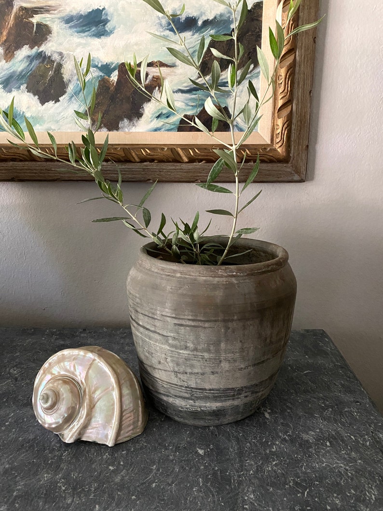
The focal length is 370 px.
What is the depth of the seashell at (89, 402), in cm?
45.9
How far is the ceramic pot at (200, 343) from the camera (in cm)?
44.6
